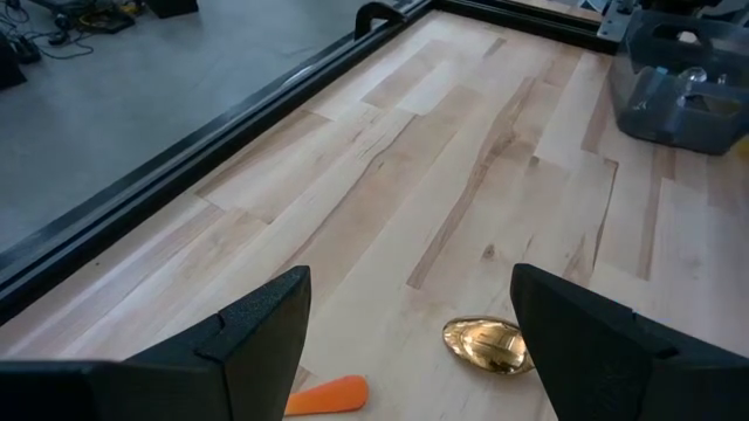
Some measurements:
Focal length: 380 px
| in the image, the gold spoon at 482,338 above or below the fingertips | below |
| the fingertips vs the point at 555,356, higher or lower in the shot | higher |
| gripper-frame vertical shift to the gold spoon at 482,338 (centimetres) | down by 12.1 |
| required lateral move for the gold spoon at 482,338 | right |
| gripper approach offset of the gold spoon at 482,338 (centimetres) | 12.9 |
